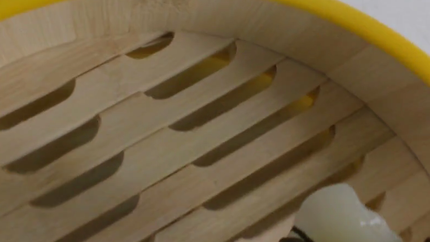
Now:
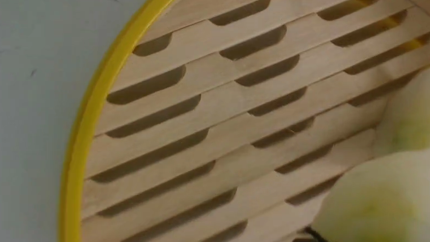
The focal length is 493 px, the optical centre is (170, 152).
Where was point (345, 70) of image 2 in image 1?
[194, 162]
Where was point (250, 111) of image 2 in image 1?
out of view
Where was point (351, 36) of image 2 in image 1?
[199, 114]
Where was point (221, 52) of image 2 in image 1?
[6, 167]
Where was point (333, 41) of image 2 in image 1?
[172, 126]
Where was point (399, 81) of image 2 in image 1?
[276, 165]
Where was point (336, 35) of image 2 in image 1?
[175, 117]
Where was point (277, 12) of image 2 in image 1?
[85, 99]
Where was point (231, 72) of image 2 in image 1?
[23, 192]
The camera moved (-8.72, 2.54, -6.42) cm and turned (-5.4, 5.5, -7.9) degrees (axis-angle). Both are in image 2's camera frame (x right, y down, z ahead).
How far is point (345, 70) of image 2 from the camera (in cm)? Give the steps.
Match in image 1: (194, 162)
Lens distortion: small
Without the rotation = (194, 162) rotated by (5.4, -5.5, 7.9) degrees = (148, 116)
Disparity in x = 148 - 345 = -197 px
Pixels from centre = 148 - 170 = -22 px
Depth = (focal length · move right - pixels from centre · move ahead) / disparity = (493 · (-8.72) - (-22) · (-6.42)) / (-197) = (-4298.96 - 141.24) / (-197) = -4440.2 / (-197) = 22.5 cm
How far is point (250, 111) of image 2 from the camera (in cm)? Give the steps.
Match in image 1: out of view, so can't triangulate
Depth ≈ 21.6 cm
